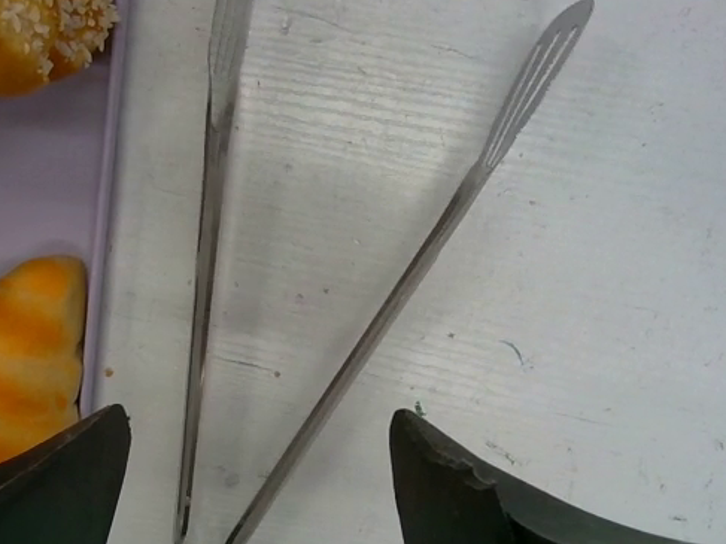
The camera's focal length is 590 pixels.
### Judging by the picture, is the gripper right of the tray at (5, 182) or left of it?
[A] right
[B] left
A

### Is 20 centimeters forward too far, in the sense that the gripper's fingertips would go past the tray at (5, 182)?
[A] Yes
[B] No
A

